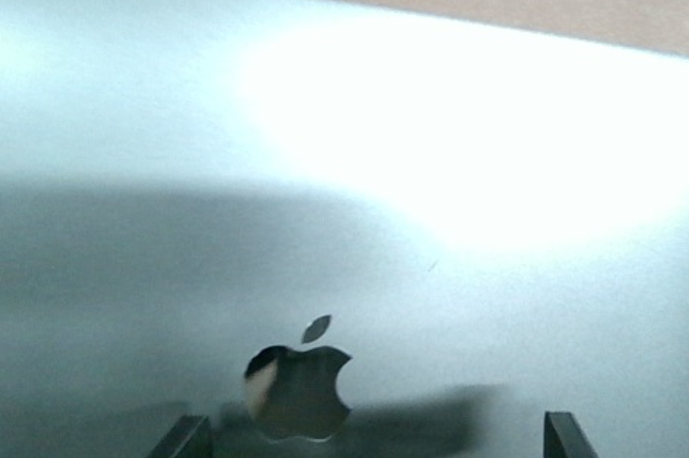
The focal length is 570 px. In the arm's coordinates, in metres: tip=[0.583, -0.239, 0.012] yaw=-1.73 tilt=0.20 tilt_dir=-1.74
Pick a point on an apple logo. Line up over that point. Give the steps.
Apple logo: pixel (289, 387)
Where the gripper would land: (377, 413)
Gap right in the picture: about -0.025 m
Gap up in the picture: about 0.011 m
Picture right, in the arm's axes = (cos(yaw), sin(yaw)) = (cos(-1.73), sin(-1.73)) = (-0.159, -0.987)
Picture up, in the arm's axes = (-sin(yaw), cos(yaw)) = (0.987, -0.159)
Move = gap right * picture right + gap up * picture up = -0.025 * (-0.159, -0.987) + 0.011 * (0.987, -0.159) = (0.015, 0.023) m
New position = tip + move = (0.583, -0.239) + (0.015, 0.023) = (0.598, -0.216) m
Length of the move = sqrt(0.015^2 + 0.023^2) = 0.027 m
Lined up before moving (within 0.02 m)? 0.027 >= 0.02, so no
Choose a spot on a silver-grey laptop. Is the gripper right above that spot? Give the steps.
Silver-grey laptop: pixel (196, 169)
Where the gripper would land: (377, 413)
Gap right in the picture: about -0.049 m
Gap up in the picture: about 0.075 m
Picture right, in the arm's axes = (cos(yaw), sin(yaw)) = (cos(-1.73), sin(-1.73)) = (-0.159, -0.987)
Picture up, in the arm's axes = (-sin(yaw), cos(yaw)) = (0.987, -0.159)
Move = gap right * picture right + gap up * picture up = -0.049 * (-0.159, -0.987) + 0.075 * (0.987, -0.159) = (0.082, 0.036) m
New position = tip + move = (0.583, -0.239) + (0.082, 0.036) = (0.665, -0.203) m
Length of the move = sqrt(0.082^2 + 0.036^2) = 0.090 m
Lined up (within 0.02 m)? 0.090 >= 0.02, so no
